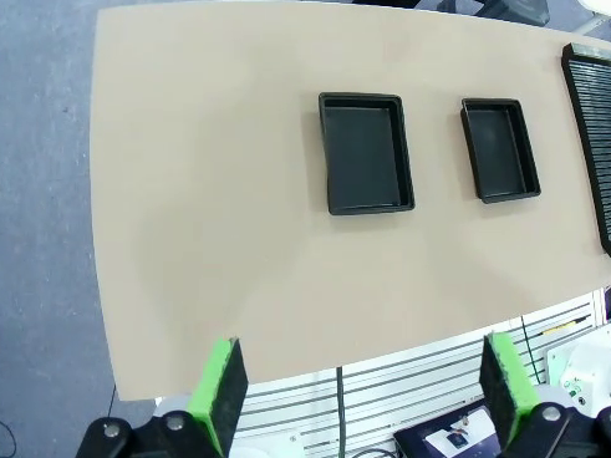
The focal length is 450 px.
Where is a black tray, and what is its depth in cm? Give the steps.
Position in the image: (368, 179)
Edge pixels: (326, 155), (406, 148)
Size in the image = sqrt((406 - 326)^2 + (155 - 148)^2) = 80 px
Actual size ≈ 12.9 cm
Depth = focal length * actual size / size in the image = 450 * 12.9 / 80 = 72.6 cm
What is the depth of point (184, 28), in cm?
63.1
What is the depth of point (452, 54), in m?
0.81
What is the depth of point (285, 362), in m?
0.61
